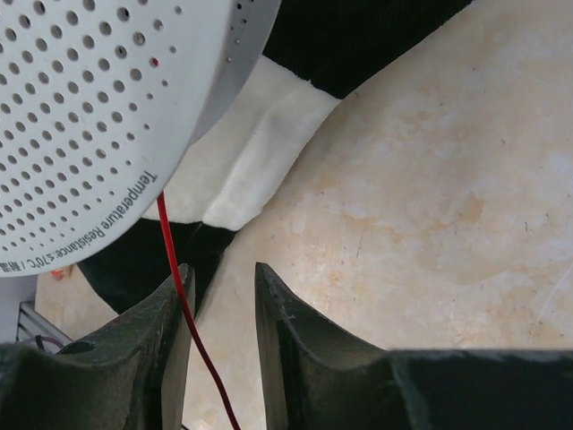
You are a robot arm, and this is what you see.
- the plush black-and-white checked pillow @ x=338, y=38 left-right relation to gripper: Right.
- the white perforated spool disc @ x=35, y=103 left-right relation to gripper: Left.
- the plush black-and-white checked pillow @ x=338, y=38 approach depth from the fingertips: 0.143 meters.
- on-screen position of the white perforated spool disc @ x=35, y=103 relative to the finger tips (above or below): Above.
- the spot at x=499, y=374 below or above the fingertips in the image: Below.
